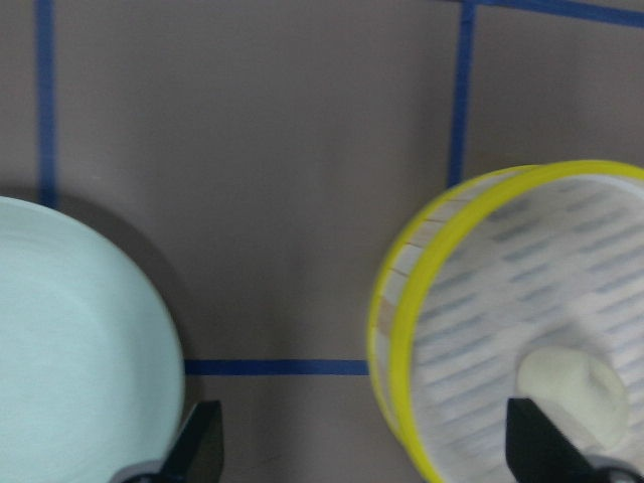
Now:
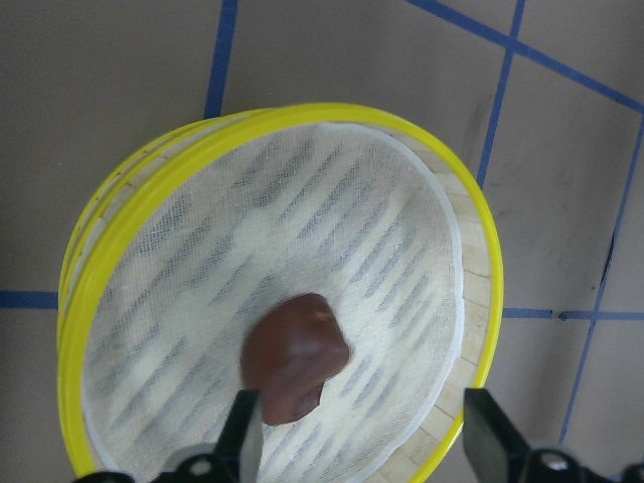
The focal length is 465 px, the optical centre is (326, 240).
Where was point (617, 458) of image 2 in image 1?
out of view
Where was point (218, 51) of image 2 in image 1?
[458, 124]
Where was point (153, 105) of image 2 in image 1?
[403, 184]
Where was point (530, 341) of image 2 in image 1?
out of view
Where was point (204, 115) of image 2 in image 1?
[449, 185]
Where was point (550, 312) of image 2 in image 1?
out of view
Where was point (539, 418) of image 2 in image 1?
out of view
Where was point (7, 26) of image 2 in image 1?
[290, 140]
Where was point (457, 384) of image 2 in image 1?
out of view
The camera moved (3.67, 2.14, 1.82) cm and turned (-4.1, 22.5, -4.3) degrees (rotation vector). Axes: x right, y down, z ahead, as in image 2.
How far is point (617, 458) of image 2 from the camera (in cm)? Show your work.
Match in image 1: out of view, so can't triangulate
Estimated depth ≈ 64.6 cm
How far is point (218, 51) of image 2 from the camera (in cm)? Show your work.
Match in image 1: (458, 124)
Lens distortion: small
Corrected for the turn = (458, 124) rotated by (4.1, -22.5, 4.3) degrees = (282, 96)
Shift in x = 282 - 218 = 64 px
Pixels from centre = 282 - 326 = -44 px
Depth = (focal length * move right - pixels from centre * move ahead) / shift = (465 * 3.67 - (-44) * 1.82) / 64 = (1706.55 - (-80.08)) / 64 = 1786.63 / 64 = 27.9 cm
